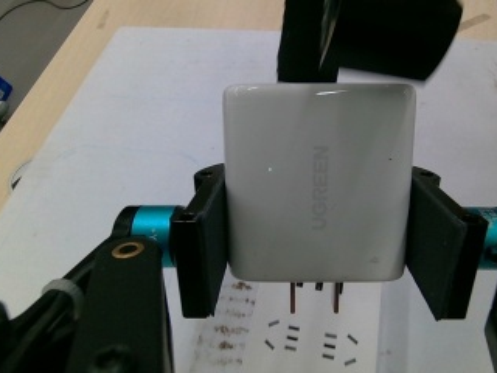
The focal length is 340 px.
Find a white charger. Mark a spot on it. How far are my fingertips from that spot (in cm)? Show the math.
Where the fingertips would meet: at (312, 192), depth: about 11.2 cm
White charger: at (320, 135), depth: about 8.5 cm
Forward = object depth - fingertip depth = 8.5 - 11.2 = -2.7 cm
Right of the fingertips: about 0.0 cm
Down from the fingertips: about -1.5 cm
Straight-line distance = sqrt(forward^2 + right^2 + down^2) = sqrt((-2.7)^2 + 0.0^2 + (-1.5)^2) = 3.1 cm
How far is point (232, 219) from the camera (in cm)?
9.1
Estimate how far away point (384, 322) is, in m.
0.248
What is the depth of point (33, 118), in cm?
40.5
